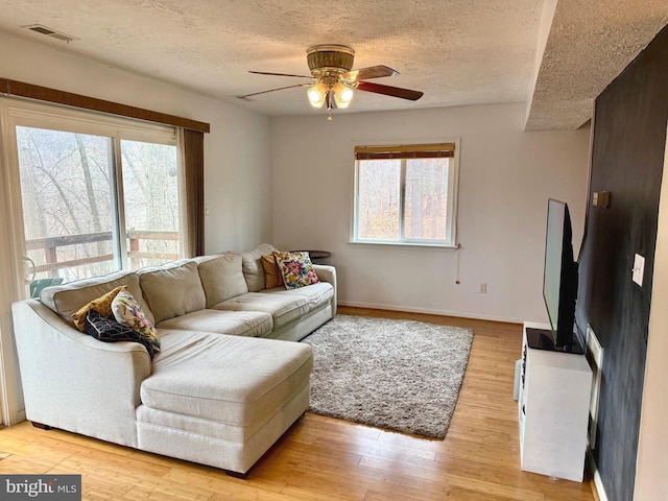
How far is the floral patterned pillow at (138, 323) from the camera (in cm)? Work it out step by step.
Edges: (115, 296), (159, 350)
Physical size ≈ 41.8 cm
Apparent size = √((159 − 115)² + (350 − 296)²) = 70 px
Focal length ≈ 440 px
Depth = focal length × physical size / apparent size = 440 × 41.8 / 70 = 262.7 cm
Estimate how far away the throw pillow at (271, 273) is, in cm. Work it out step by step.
Edges: (268, 254), (274, 288)
Physical size ≈ 36.9 cm
Apparent size = √((274 − 268)² + (288 − 254)²) = 35 px
Depth = focal length × physical size / apparent size = 440 × 36.9 / 35 = 463.9 cm
